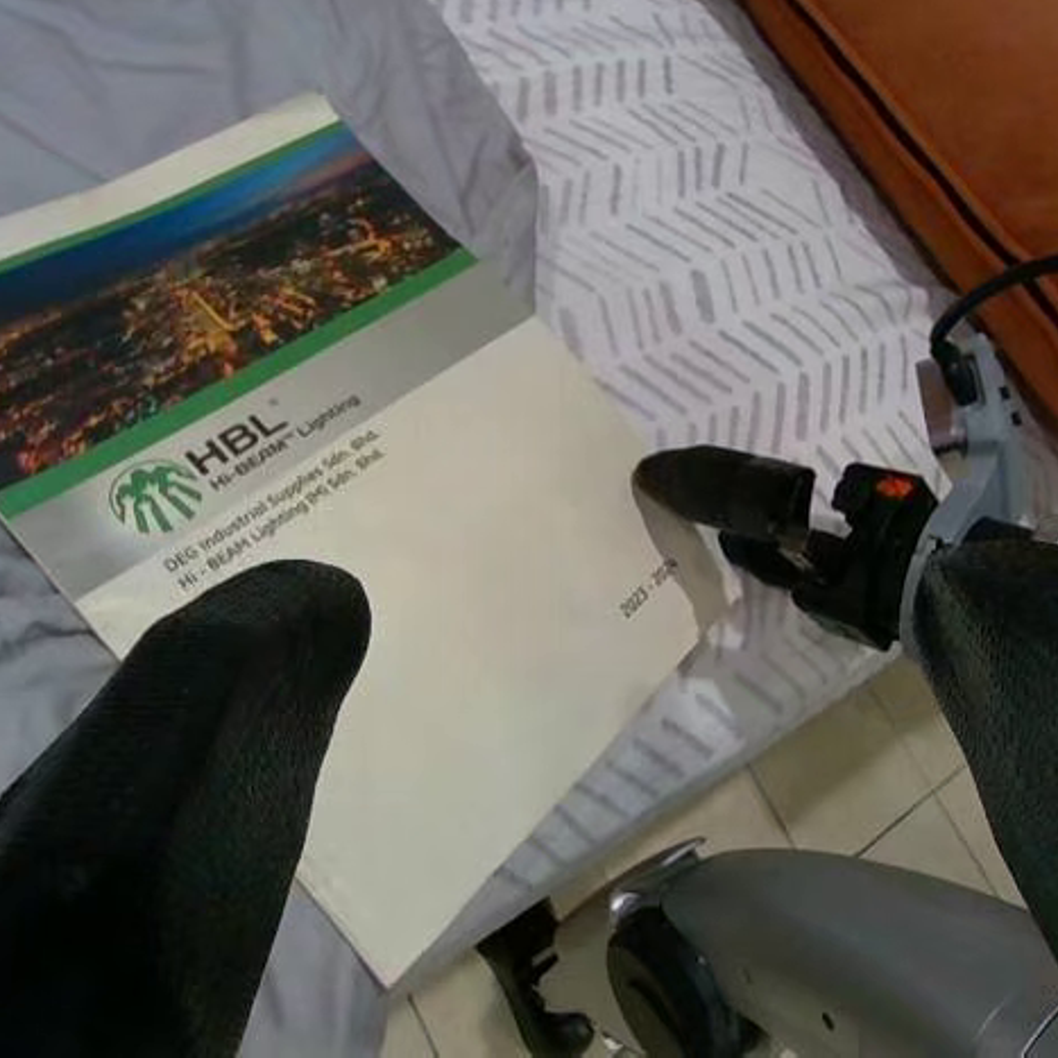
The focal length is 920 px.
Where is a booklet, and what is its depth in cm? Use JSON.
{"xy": [320, 495], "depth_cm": 30.1}
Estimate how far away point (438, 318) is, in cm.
34.6
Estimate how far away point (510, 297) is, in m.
0.363
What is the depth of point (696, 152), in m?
0.491
